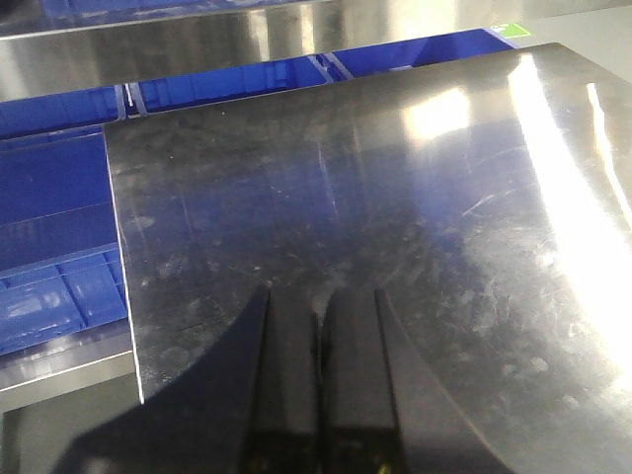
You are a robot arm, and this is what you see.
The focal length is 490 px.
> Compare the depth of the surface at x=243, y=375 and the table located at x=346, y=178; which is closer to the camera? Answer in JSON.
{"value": "surface at x=243, y=375"}
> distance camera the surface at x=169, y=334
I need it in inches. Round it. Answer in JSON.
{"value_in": 13}
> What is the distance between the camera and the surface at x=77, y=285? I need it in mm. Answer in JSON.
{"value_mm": 734}
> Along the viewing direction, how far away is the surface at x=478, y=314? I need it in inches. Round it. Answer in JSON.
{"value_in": 13}
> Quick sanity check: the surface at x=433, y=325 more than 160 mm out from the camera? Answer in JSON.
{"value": true}
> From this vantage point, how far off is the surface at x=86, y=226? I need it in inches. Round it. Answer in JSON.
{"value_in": 33}
